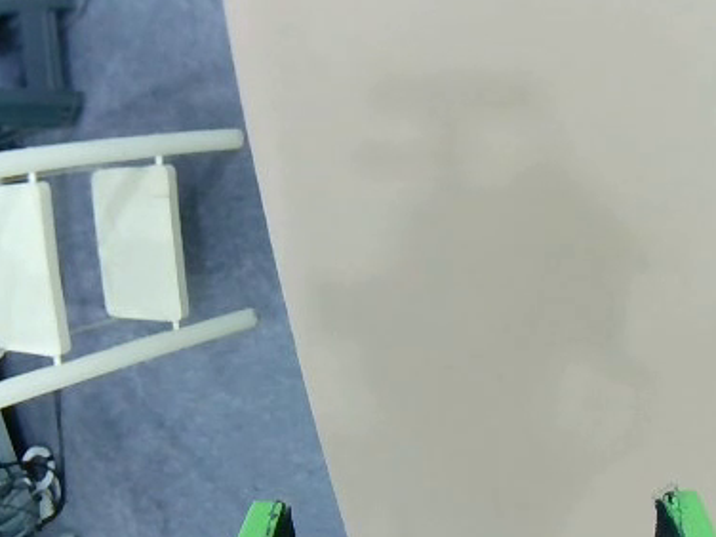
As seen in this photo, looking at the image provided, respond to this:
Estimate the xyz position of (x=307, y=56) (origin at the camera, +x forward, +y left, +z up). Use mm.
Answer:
(353, 28, 112)

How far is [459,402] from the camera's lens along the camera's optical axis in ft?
1.194

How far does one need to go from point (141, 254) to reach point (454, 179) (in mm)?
1026

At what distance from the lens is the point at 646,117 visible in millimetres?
295

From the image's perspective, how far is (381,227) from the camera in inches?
14.10

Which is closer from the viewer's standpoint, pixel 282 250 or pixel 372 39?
pixel 372 39

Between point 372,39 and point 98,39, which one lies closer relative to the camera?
point 372,39

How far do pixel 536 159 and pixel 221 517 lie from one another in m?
1.475

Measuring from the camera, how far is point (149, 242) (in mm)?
1243

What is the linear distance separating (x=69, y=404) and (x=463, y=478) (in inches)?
62.95

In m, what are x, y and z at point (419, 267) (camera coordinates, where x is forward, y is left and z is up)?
(0.355, -0.032, 0.001)

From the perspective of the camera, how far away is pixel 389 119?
1.127 feet

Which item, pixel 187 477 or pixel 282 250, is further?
pixel 187 477

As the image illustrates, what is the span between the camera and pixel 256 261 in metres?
1.371

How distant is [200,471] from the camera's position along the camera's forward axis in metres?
1.569

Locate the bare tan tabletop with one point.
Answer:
(644, 151)

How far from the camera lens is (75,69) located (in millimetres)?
1453

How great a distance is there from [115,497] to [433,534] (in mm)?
1586
